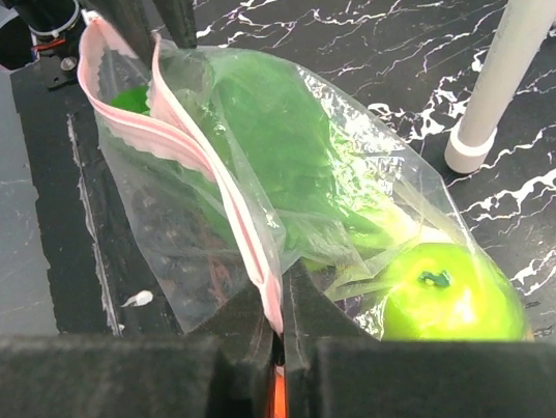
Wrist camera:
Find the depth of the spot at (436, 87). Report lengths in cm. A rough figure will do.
The camera is 44 centimeters from the spot at (436, 87).
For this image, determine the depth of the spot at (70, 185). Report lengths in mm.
About 474 millimeters from the camera.
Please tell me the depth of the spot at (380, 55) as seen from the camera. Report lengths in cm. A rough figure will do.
Around 46 centimeters.
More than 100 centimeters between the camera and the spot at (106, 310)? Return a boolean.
false
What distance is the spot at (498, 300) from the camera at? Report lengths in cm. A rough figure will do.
I'd estimate 21 centimeters.
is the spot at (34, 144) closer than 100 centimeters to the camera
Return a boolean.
true
